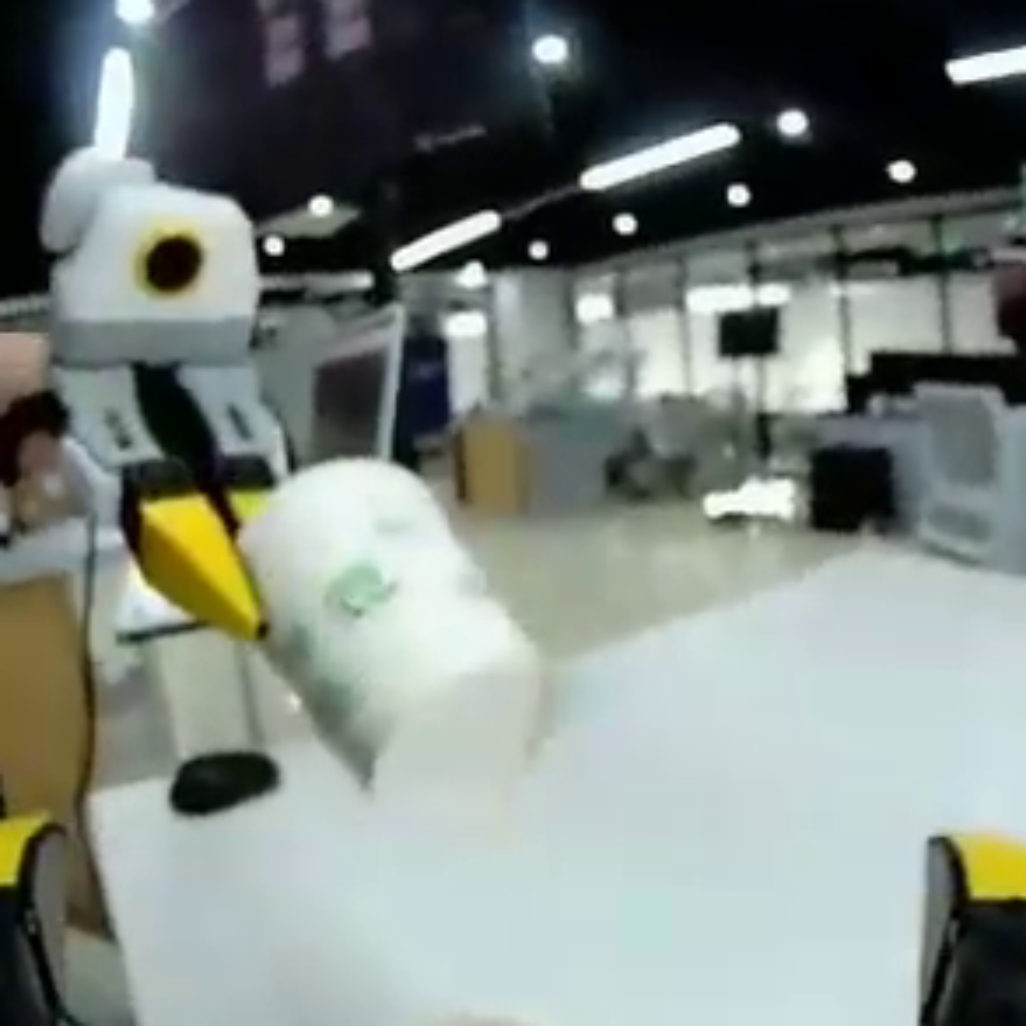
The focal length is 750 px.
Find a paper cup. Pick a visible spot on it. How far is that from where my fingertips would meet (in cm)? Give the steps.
Where the fingertips would meet: pixel (548, 816), depth ≈ 12.8 cm
Paper cup: pixel (421, 677), depth ≈ 16.1 cm
Ahead = object depth - fingertip depth = 16.1 - 12.8 = 3.3 cm
Right of the fingertips ≈ -2.5 cm
Down from the fingertips ≈ -1.9 cm
Straight-line distance = √(ahead² + right² + down²) = √(3.3² + (-2.5)² + (-1.9)²) = 4.6 cm
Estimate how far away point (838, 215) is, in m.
5.252
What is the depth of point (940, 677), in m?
0.652
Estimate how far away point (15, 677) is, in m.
1.584
